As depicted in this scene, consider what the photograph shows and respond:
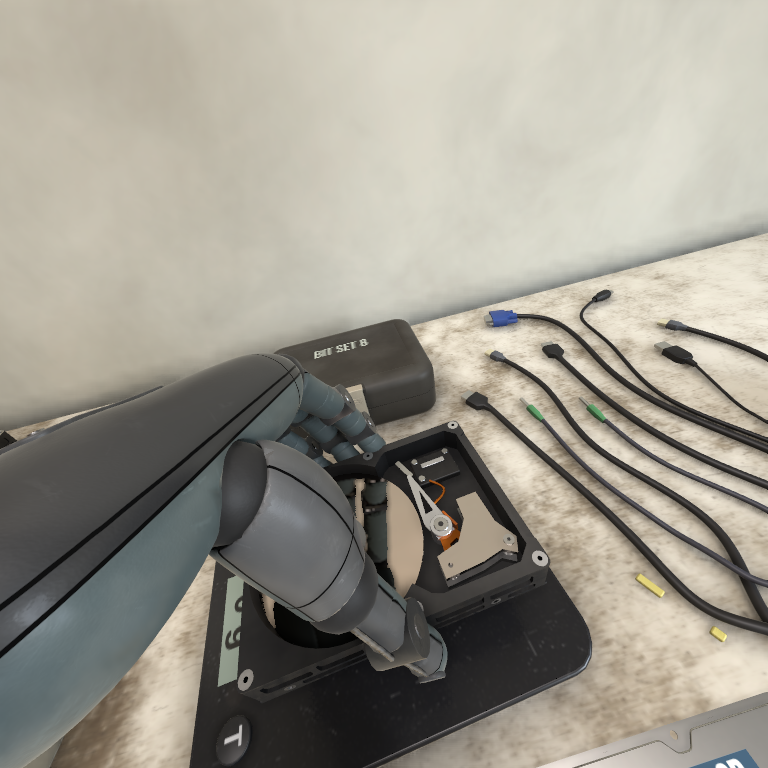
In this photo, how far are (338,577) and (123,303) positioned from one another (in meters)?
0.490

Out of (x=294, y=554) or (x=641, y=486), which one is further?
(x=641, y=486)

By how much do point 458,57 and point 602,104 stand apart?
0.635ft

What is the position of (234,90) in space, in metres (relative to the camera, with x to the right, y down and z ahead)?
(-0.150, -0.295, 0.329)

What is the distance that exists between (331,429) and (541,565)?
0.450 feet

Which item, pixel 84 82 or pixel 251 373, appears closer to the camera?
pixel 251 373

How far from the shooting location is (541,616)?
186 millimetres

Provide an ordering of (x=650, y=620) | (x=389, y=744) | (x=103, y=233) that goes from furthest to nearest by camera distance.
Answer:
(x=103, y=233)
(x=650, y=620)
(x=389, y=744)

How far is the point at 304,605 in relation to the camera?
93 mm

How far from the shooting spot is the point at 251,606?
16.2cm

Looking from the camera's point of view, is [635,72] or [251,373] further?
[635,72]

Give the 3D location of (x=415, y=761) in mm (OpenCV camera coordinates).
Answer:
(16, 190, 165)

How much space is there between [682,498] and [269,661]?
0.281 metres

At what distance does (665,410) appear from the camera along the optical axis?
300 mm

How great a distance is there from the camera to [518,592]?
0.160m

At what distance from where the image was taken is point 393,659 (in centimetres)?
12.0

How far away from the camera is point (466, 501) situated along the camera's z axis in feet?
0.602

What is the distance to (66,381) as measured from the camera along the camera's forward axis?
47.1 centimetres

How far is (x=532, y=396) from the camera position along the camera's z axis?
0.344 m

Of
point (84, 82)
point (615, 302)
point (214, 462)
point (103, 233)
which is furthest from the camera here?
point (615, 302)

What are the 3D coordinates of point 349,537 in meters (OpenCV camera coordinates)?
(-0.010, 0.046, 0.098)

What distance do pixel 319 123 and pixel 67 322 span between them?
1.322 ft

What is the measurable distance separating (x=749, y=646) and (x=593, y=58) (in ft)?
1.789
